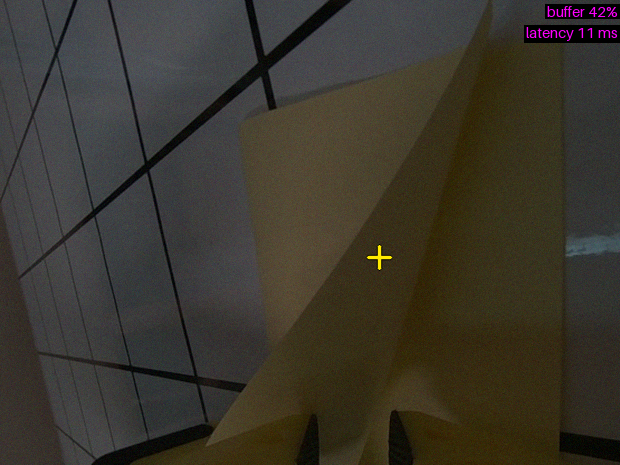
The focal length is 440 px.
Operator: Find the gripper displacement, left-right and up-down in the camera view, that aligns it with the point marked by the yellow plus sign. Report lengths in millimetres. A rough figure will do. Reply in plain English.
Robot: About 5 mm to the right and 33 mm up.
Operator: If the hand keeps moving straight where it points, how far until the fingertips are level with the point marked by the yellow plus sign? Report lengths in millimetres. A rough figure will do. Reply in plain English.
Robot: I'd say 19 mm.
